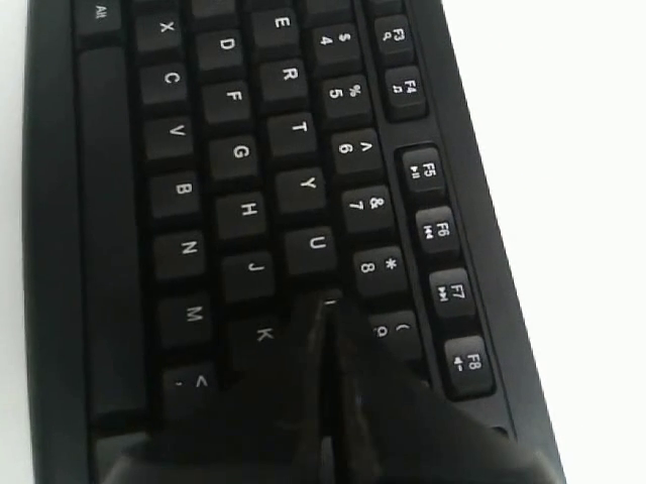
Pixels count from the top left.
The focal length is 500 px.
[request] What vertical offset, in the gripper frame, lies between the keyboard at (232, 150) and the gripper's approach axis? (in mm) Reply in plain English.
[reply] 40 mm up in the wrist view.
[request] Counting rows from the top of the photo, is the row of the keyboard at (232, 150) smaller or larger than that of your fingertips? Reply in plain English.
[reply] The row number is smaller for the keyboard at (232, 150).
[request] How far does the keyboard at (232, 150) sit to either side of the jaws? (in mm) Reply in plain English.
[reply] Looks like 29 mm left.
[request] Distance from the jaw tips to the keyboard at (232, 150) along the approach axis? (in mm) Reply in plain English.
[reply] Roughly 53 mm ahead of the tips.
